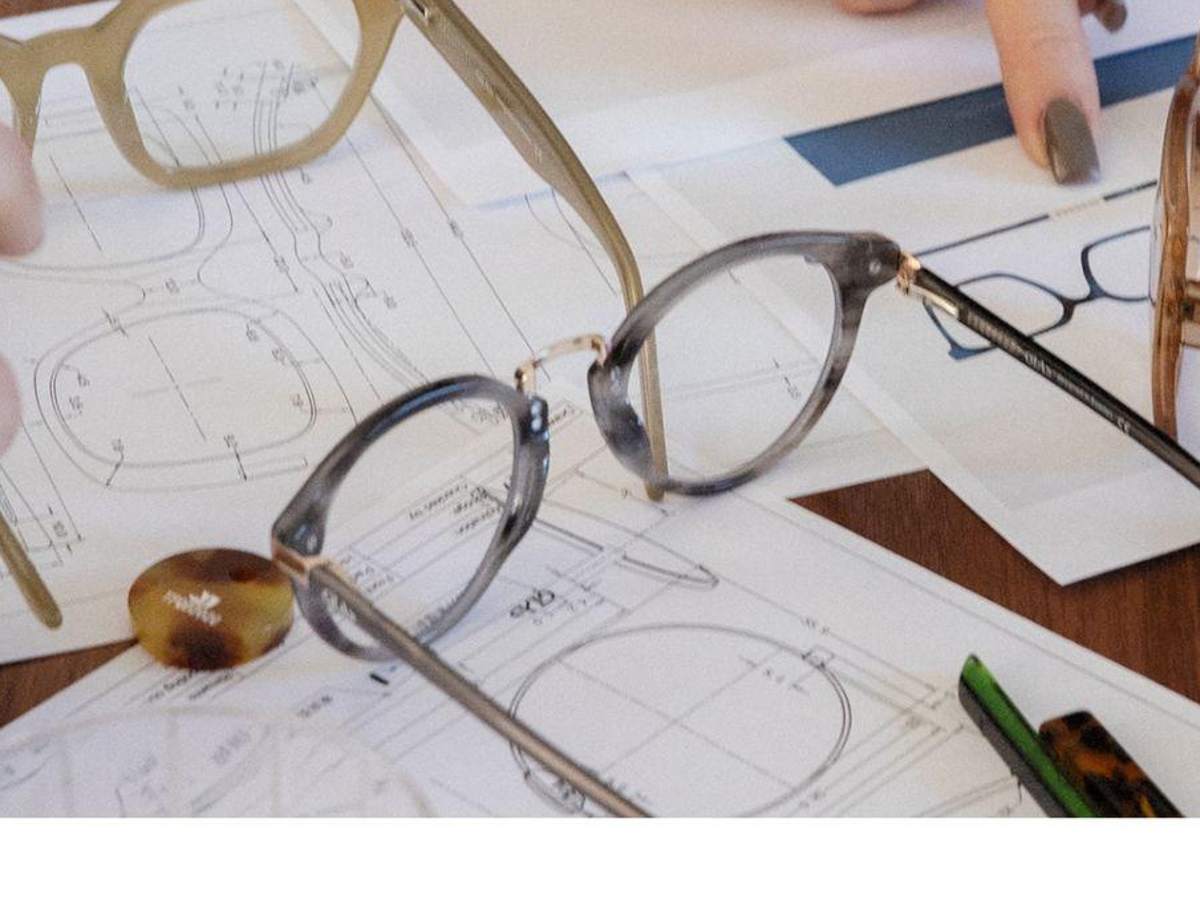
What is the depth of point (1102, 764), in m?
0.800
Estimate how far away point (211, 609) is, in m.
0.823
